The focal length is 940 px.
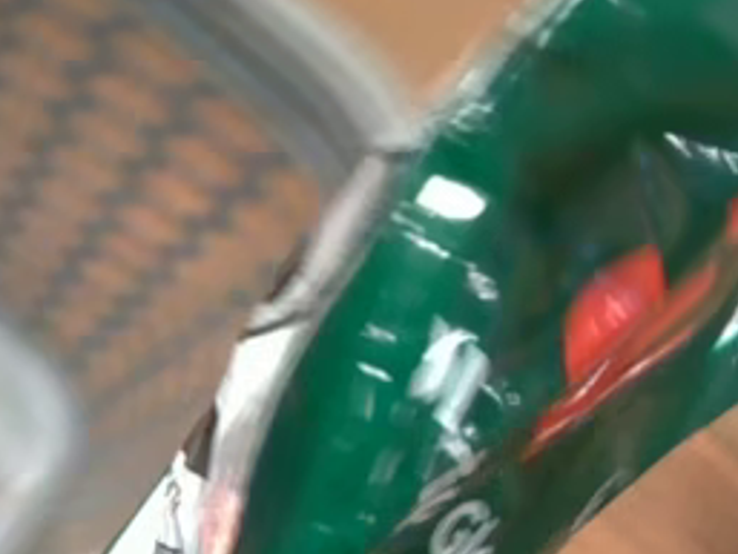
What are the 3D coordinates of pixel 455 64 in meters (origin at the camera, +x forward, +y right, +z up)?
(0.634, 0.054, 0.140)

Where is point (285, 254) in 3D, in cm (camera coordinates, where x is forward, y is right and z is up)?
(33.2, -3.1, 0.8)

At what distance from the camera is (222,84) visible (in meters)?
0.30

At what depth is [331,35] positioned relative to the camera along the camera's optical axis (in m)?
0.28

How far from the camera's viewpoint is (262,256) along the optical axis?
338mm

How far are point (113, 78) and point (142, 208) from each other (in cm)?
5.7

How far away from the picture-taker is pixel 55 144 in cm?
34.9

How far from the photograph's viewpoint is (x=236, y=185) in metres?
0.33

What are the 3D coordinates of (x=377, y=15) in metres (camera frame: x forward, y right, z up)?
(0.631, 0.003, 0.173)

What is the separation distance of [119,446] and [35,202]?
0.12 m

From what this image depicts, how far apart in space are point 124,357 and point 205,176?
0.399 feet

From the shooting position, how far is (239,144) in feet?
1.03

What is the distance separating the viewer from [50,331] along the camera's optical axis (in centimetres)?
43.2

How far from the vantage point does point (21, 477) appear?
41.9cm

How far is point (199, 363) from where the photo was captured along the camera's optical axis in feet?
1.22
